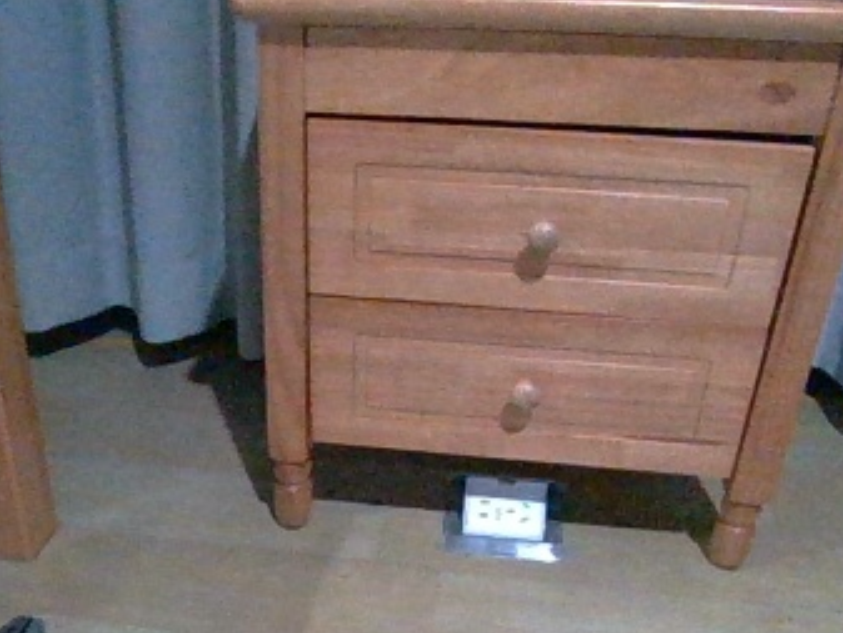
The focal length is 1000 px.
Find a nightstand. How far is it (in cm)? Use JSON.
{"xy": [559, 188], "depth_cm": 76.9}
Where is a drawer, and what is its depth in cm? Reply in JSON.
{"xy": [446, 213], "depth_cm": 79.6}
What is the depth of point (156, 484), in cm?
105.7
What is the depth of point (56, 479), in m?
1.065
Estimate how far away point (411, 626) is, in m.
0.869
